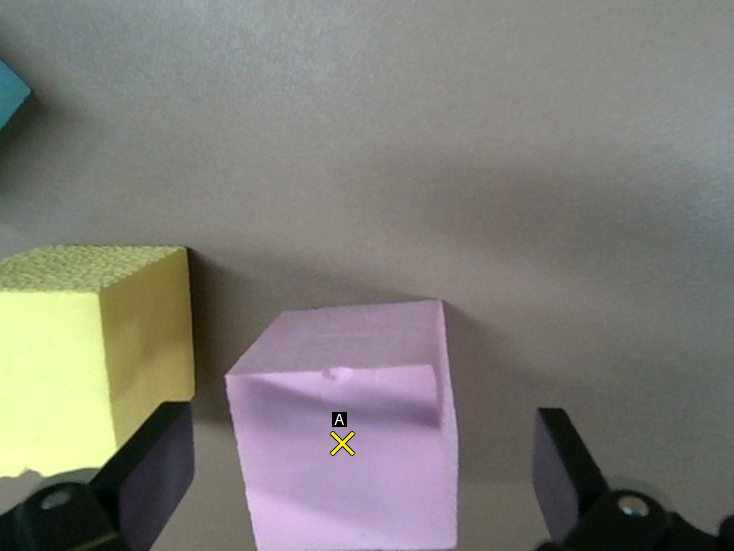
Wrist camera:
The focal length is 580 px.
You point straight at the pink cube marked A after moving 0.007 meters left and 0.005 meters down.
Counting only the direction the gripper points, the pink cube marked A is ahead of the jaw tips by 0.006 meters.
